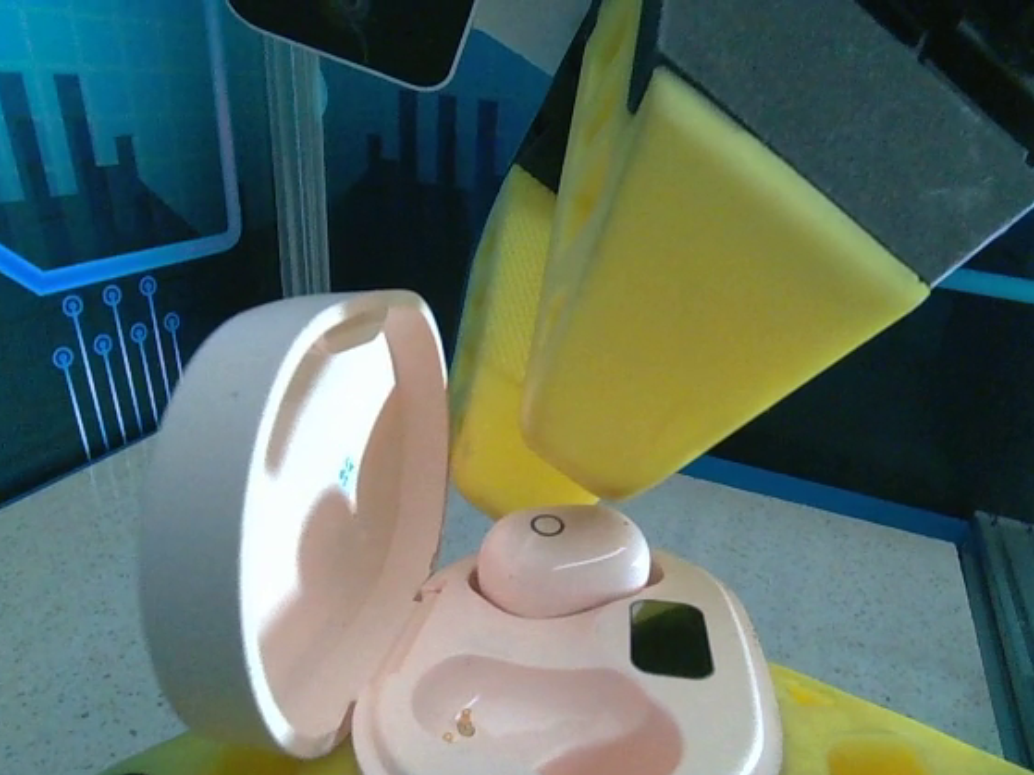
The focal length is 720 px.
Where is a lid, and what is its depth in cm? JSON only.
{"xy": [295, 491], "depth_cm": 7.2}
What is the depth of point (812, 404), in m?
0.68
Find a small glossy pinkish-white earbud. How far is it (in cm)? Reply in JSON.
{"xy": [566, 559], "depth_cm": 8.2}
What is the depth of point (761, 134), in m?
0.07
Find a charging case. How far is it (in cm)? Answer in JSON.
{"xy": [550, 703], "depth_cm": 6.8}
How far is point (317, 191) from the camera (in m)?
0.77
